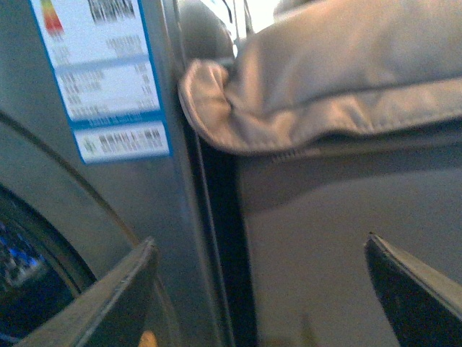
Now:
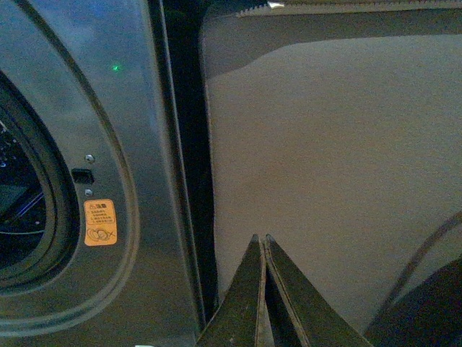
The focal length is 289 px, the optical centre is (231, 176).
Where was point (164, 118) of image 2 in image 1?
[206, 256]
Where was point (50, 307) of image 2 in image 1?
out of view
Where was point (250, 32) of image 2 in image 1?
[288, 174]
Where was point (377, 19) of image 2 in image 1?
[415, 157]
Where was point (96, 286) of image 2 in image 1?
out of view
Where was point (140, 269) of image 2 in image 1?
out of view
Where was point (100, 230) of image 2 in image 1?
out of view
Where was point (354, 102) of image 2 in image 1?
[401, 230]
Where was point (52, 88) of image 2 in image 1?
[100, 236]
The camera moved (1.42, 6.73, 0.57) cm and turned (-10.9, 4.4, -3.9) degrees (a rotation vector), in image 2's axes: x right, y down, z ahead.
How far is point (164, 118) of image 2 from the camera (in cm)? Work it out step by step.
Match in image 1: (206, 256)
Lens distortion: small
With the camera's turn undone = (206, 256) rotated by (10.9, -4.4, 3.9) degrees = (181, 197)
Shift in y = 197 − 118 = 79 px
Pixels from centre = 197 − 176 = 21 px
Depth = (focal length × move down − pixels from centre × move ahead) / shift = (289 × 6.73 − 21 × 0.57) / 79 = (1944.97 − 11.97) / 79 = 1933 / 79 = 24.5 cm
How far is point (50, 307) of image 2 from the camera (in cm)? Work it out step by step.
Match in image 1: out of view, so can't triangulate
Depth ≈ 38.8 cm
